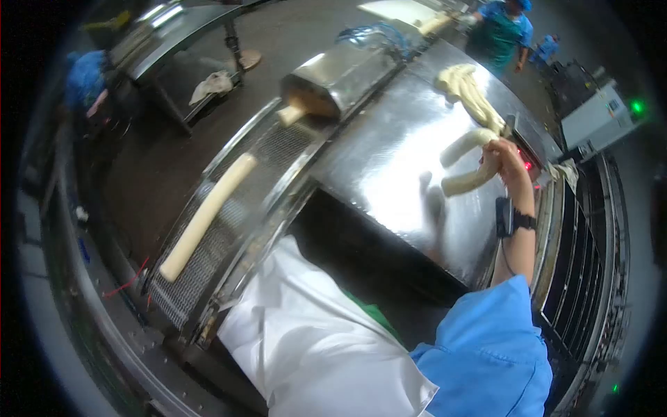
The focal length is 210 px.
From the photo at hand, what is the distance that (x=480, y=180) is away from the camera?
39.3 cm

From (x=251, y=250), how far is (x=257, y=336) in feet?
0.869

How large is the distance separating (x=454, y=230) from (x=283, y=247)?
50.7cm

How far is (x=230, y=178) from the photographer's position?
1.516 ft

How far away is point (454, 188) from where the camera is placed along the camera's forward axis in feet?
1.500

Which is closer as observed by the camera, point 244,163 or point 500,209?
point 500,209

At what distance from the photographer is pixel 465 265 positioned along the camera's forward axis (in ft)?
1.646

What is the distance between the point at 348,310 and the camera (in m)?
0.461

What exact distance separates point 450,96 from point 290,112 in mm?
569

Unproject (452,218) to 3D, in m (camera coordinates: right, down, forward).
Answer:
(0.300, 0.004, 0.524)

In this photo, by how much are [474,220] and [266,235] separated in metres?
0.620

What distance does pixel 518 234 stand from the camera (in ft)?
0.902

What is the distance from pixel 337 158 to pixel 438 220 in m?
0.307

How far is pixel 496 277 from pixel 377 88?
2.052 feet

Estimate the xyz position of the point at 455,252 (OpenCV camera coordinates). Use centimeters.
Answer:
(29.9, 9.4, 50.3)

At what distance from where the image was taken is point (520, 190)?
0.298 metres

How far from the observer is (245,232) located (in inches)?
17.93

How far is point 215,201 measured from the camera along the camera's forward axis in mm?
443

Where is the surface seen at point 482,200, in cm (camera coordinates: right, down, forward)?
(44.4, -5.3, 56.7)
